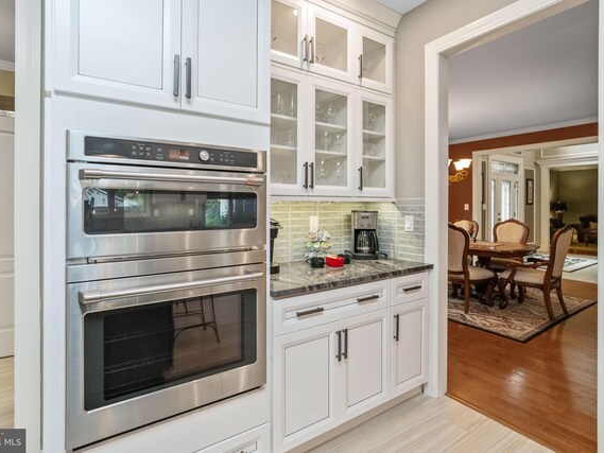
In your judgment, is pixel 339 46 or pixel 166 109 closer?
pixel 166 109

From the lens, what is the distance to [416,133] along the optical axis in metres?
2.51

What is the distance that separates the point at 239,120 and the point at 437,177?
146cm

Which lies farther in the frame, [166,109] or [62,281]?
[166,109]

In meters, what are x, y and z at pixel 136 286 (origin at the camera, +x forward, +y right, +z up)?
(1.28, -0.62, -0.23)

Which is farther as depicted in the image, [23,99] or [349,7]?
[349,7]

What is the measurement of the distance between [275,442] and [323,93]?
2.05m

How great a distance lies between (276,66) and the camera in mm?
2024

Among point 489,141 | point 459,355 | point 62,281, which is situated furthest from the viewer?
point 489,141

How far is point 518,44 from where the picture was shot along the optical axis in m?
3.24

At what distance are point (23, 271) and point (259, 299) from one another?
98 centimetres

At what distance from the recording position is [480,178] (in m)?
7.50

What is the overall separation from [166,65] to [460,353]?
3.21 meters

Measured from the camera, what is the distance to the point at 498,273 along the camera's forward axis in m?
4.84

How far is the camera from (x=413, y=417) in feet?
7.29

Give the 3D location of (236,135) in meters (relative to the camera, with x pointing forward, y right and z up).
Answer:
(1.57, -0.30, 0.42)

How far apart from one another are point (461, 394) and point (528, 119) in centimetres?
521

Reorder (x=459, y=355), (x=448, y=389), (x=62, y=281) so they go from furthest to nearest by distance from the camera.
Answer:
(x=459, y=355), (x=448, y=389), (x=62, y=281)

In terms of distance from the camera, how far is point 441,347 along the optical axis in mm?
2468

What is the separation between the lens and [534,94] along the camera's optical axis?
4668mm

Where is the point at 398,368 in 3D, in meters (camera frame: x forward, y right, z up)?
(2.23, 0.62, -0.91)

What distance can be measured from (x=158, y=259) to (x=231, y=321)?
0.45 m

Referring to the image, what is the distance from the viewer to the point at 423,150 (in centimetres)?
246
